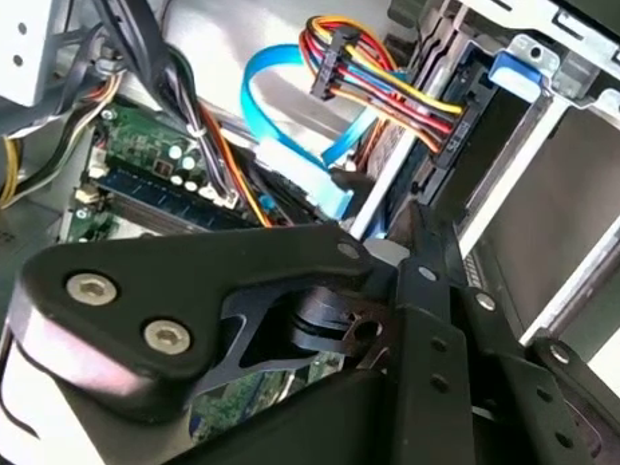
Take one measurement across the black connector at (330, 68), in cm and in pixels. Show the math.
Actual size ≈ 2.4 cm
Edges: (318, 97), (349, 27)
Size in pixels = √((349 - 318)² + (97 - 27)²) = 77 px
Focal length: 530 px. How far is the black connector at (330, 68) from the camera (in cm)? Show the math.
Distance = focal length · actual size / size in pixels = 530 · 2.4 / 77 = 16.5 cm
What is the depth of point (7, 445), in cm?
8.0
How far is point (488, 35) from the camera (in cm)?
17.1
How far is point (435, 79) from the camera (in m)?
0.18
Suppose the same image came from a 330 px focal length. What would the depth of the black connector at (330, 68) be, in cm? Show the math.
Distance = focal length · actual size / size in pixels = 330 · 2.4 / 77 = 10.3 cm
